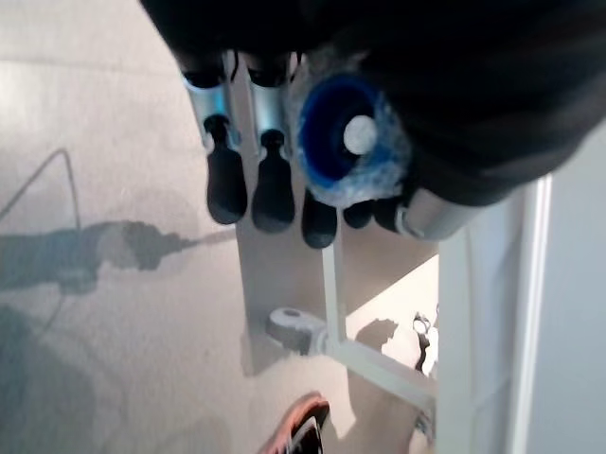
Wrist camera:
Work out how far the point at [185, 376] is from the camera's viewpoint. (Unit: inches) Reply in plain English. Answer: The estimated depth of the point at [185, 376] from the camera is 21.6 in.
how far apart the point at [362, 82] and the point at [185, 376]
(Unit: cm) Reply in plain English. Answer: The point at [185, 376] lies at a distance from the point at [362, 82] of about 60.5 cm.
